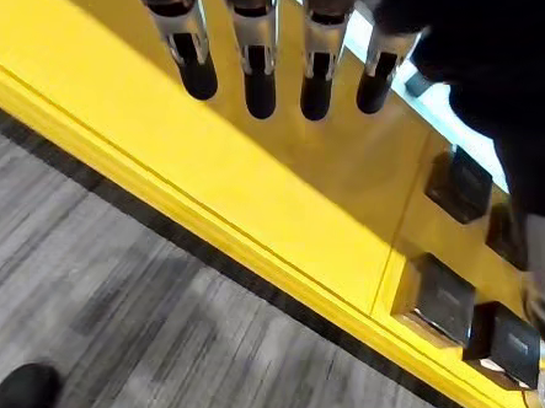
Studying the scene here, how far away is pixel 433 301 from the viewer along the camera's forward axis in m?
0.515

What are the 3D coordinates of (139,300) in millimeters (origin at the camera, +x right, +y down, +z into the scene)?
(-211, 153, 604)

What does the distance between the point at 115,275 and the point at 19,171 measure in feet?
0.685

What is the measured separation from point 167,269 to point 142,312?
80mm

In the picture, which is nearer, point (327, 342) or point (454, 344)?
point (454, 344)

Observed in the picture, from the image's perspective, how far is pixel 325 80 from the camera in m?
0.176

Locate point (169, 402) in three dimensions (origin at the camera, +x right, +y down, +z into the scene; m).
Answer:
(-0.157, 0.299, 0.557)

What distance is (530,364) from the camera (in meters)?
0.568

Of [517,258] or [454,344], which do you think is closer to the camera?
[454,344]

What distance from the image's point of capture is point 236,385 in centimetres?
60.2

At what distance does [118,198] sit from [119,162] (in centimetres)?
24.3

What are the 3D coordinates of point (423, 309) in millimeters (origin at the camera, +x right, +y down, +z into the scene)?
(206, 143, 500)

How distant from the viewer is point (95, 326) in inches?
22.27

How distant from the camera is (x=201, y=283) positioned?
25.47 inches

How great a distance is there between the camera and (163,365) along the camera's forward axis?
57.5cm

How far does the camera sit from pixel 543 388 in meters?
0.605

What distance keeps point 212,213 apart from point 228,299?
256 mm

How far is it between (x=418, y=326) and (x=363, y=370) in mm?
258

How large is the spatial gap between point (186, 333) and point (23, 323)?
0.719ft

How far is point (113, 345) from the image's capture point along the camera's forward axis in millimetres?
565
